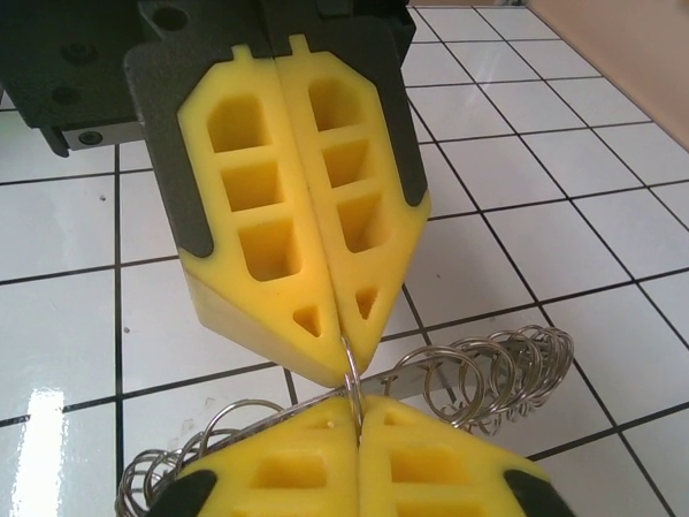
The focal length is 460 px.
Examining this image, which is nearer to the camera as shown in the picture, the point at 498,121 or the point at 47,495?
the point at 47,495

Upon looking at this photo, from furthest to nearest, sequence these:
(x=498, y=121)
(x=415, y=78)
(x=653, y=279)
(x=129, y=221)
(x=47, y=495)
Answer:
(x=415, y=78)
(x=498, y=121)
(x=653, y=279)
(x=129, y=221)
(x=47, y=495)

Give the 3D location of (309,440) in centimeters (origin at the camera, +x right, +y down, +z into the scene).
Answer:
(-0.6, 2.9, 7.3)

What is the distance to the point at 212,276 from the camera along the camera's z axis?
0.264 feet

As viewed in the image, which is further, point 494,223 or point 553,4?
point 553,4

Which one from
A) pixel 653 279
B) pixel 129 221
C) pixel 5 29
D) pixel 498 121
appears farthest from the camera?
pixel 498 121

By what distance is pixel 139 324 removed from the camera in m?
0.30

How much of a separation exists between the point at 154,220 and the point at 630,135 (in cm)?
52.1

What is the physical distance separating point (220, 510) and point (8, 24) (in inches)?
3.62

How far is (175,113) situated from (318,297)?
4.2cm

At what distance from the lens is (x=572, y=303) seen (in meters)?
0.35

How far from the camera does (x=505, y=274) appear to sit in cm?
36.5

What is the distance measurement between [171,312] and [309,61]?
25.5cm

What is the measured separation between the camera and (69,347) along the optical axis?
28.4 cm

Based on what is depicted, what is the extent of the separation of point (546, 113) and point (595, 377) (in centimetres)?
33.3

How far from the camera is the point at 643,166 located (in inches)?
19.02

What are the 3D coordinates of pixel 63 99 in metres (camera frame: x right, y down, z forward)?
(-0.063, -0.036, 0.101)

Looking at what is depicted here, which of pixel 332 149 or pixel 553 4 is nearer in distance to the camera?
pixel 332 149

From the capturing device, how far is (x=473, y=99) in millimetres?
522

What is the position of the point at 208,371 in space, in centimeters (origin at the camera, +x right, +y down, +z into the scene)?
(-8.5, 7.1, 28.5)

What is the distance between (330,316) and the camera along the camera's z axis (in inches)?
3.42

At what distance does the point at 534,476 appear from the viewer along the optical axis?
6.1 centimetres

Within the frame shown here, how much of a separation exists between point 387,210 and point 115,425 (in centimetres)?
24.1
